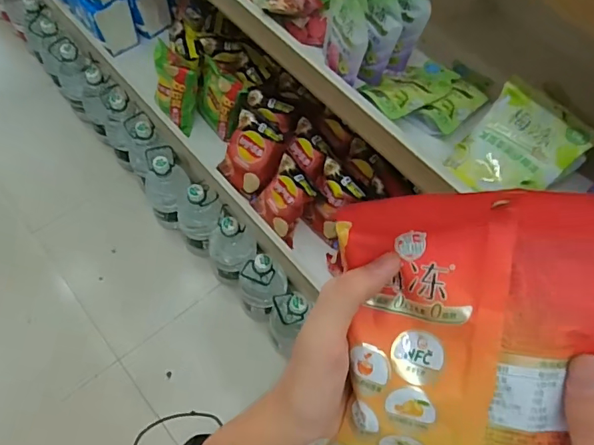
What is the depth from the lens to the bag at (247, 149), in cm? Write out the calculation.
Opposite edges: (267, 121), (237, 191)
Actual span parallel to the image plane ≈ 19.3 cm
Span in the image = sqrt((267 - 237)^2 + (191 - 121)^2) = 76 px
Focal length ≈ 490 px
Depth = focal length * actual span / span in the image = 490 * 19.3 / 76 = 124.4 cm
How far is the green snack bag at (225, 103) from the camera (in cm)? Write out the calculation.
Opposite edges: (205, 56), (226, 140)
Actual span parallel to the image plane ≈ 23.2 cm
Span in the image = sqrt((226 - 205)^2 + (140 - 56)^2) = 87 px
Depth = focal length * actual span / span in the image = 490 * 23.2 / 87 = 130.7 cm
